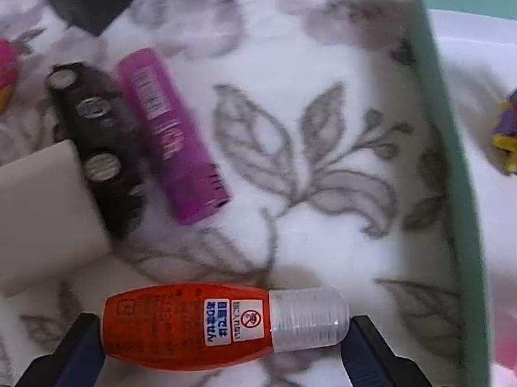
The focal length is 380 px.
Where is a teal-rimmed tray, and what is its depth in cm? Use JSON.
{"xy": [455, 182], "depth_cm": 11.0}
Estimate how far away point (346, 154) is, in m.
0.136
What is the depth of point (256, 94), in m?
0.149
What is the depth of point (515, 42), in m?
0.132
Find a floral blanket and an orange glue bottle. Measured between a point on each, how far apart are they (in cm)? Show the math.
Floral blanket: at (307, 101), depth ≈ 14.5 cm
Orange glue bottle: at (187, 327), depth ≈ 10.3 cm
Difference across the image ≈ 8.8 cm
Depth difference = 14.5 − 10.3 = 4.2 cm
Straight-line distance = √(difference across the image² + depth difference²) = √(8.8² + 4.2²) = 9.8 cm
